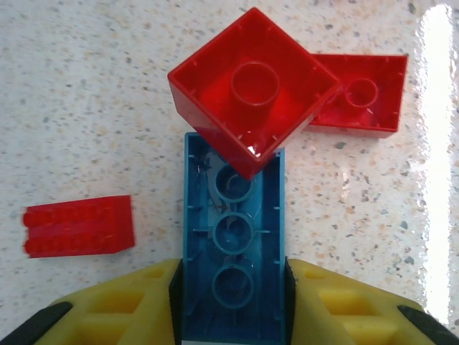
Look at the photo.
**Question:** which way in the cam pic up or down so the jaws face the long blue brick at pixel (233,216)
Reply in plain English.
**Answer:** From the wrist cam's viewpoint, getting the tool on the long blue brick at pixel (233,216) means going up.

**Question:** What's the sideways correction so the jaws line up with the red square brick at pixel (252,86) (cm)? Reply in plain English.
**Answer:** The side-to-side move that centers the gripper on the red square brick at pixel (252,86) is 0.5 cm to the right.

**Question:** Left of the end effector or right of it, where's the loose red brick at pixel (79,226)? Reply in plain English.
**Answer:** To bring the tool in line with the loose red brick at pixel (79,226), nudge it left.

**Question:** How far forward until the jaws are level with the red square brick at pixel (252,86) (cm)? Reply in plain English.
**Answer:** The along-axis distance from the fingertips to the red square brick at pixel (252,86) works out to 1.7 cm.

**Question:** Along the gripper's forward direction, how far do the fingertips have left to the long blue brick at pixel (233,216) (cm)? Reply in plain English.
**Answer:** The forward distance from the fingertips along the approach axis to the long blue brick at pixel (233,216) is 1.6 cm.

**Question:** Determine the axial distance between the fingertips and the loose red brick at pixel (79,226). Measure in cm. Reply in plain English.
**Answer:** Depth-wise, along the approach, the loose red brick at pixel (79,226) lies in front of the fingers by 5.8 cm.

